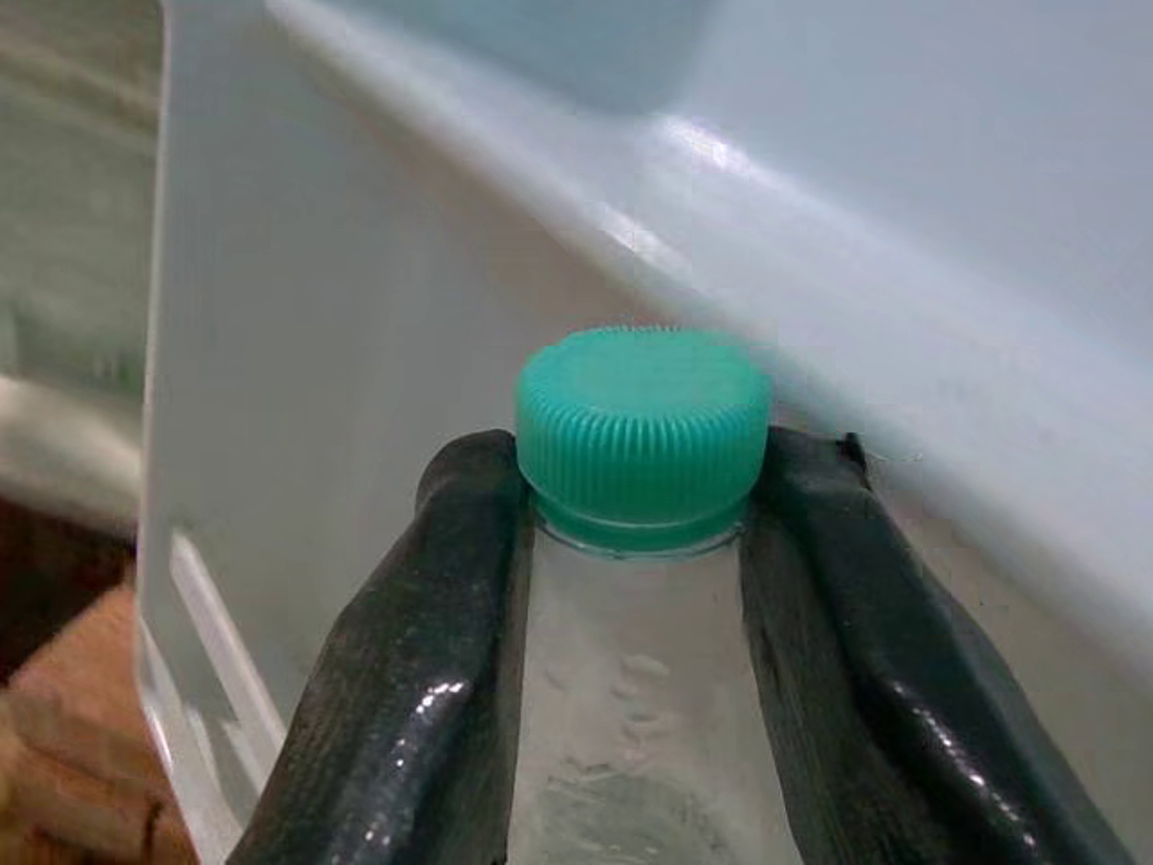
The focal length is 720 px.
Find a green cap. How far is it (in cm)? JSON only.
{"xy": [640, 429], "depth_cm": 7.5}
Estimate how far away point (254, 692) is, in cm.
25.9
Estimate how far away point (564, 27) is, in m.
0.188
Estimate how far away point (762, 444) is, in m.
0.083
